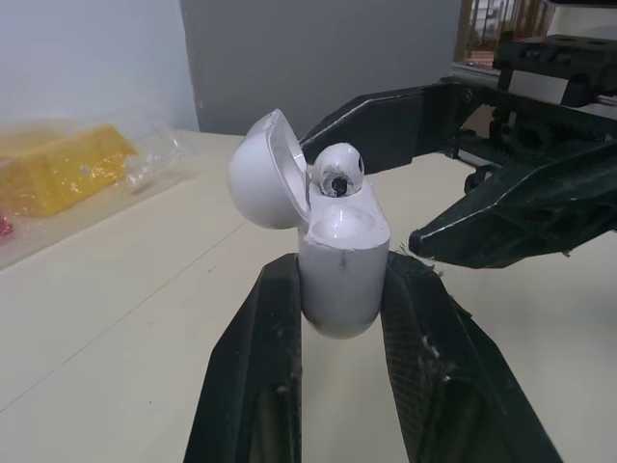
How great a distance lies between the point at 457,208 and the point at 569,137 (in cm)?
5.0

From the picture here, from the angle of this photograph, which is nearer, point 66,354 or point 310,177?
point 310,177

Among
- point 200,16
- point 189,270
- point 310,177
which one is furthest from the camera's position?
point 200,16

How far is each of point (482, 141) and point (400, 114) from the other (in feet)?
0.106

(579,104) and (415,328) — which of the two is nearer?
(415,328)

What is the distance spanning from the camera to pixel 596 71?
0.102m

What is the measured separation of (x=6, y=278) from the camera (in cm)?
31.8

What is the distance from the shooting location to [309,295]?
8.3cm

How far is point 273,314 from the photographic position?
6.9 centimetres

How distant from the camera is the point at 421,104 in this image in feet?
0.407

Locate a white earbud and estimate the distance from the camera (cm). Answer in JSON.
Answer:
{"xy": [335, 171], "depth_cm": 8.4}

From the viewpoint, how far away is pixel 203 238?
37.1cm

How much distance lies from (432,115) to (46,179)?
0.448m

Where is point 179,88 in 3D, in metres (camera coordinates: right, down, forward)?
(-0.287, -0.319, 0.818)

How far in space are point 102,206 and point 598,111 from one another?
480mm

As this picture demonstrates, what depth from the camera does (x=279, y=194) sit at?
7.8cm

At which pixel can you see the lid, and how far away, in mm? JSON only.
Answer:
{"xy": [264, 169], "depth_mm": 77}

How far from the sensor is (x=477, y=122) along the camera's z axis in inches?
5.15

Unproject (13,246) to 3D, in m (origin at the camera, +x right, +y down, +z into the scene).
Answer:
(-0.295, 0.013, 0.368)
